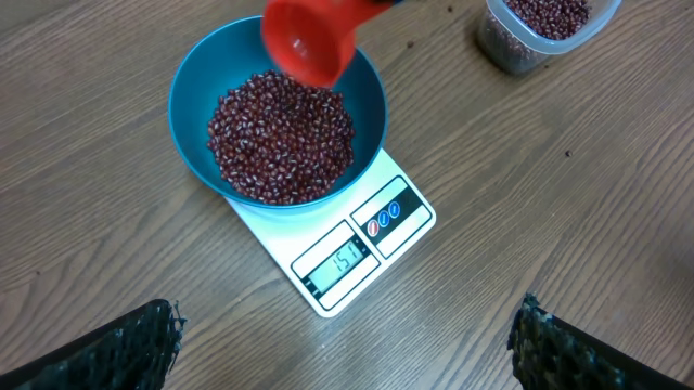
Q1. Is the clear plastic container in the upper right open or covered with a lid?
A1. It is open, with no lid on it.

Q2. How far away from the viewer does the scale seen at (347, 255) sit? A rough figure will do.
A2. 33 cm

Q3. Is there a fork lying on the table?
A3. No, there is no fork on the table.

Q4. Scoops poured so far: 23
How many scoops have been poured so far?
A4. 23 scoops

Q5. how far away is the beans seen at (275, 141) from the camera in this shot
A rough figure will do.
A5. 31 cm

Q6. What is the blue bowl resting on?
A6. A white digital kitchen scale

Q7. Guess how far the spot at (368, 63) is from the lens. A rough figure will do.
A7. 29 cm

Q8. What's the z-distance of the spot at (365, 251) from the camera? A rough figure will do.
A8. 33 cm

